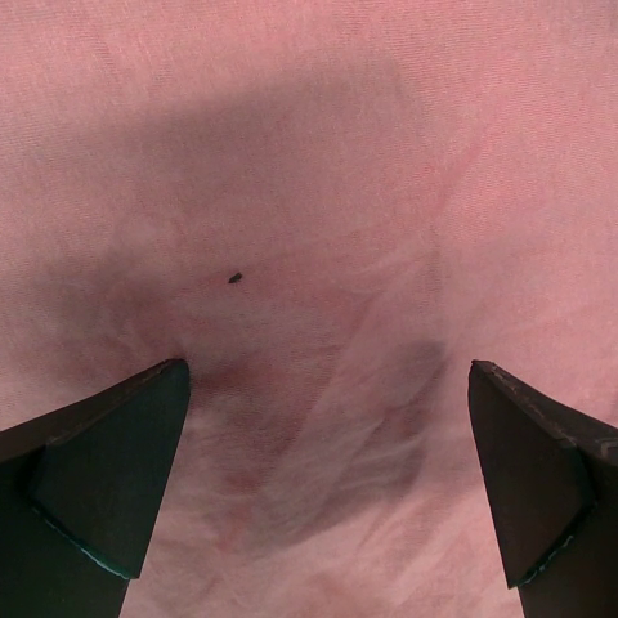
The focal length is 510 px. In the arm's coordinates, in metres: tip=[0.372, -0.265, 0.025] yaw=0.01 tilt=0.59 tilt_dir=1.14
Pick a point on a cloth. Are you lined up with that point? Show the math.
Cloth: pixel (437, 186)
Going straight down, the gripper lands at: (317, 356)
Error right in the picture ≈ 0.037 m
Error up in the picture ≈ 0.051 m
Picture right, in the arm's axes = (cos(yaw), sin(yaw)) = (cos(0.01), sin(0.01)) = (1.000, 0.010)
Picture up, in the arm's axes = (-sin(yaw), cos(yaw)) = (-0.010, 1.000)
Move = error right × picture right + error up × picture up = 0.037 × (1.000, 0.010) + 0.051 × (-0.010, 1.000) = (0.036, 0.051) m
New position = tip + move = (0.372, -0.265) + (0.036, 0.051) = (0.408, -0.214) m
Distance to move = √(0.036² + 0.051²) = 0.062 m
Lined up (within 0.02 m)? 0.062 ≥ 0.02, so no
